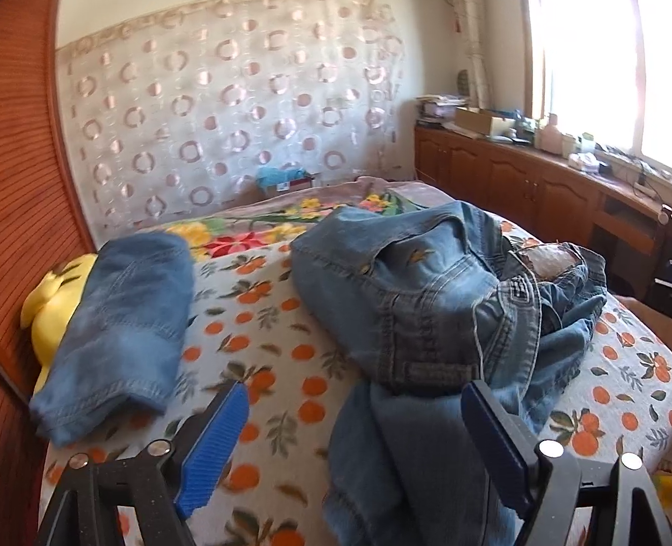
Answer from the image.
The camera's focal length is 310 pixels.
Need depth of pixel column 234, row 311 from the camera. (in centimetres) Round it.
30 centimetres
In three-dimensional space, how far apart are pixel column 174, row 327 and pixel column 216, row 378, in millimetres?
75 millimetres
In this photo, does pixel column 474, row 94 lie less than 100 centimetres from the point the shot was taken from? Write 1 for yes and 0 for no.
0
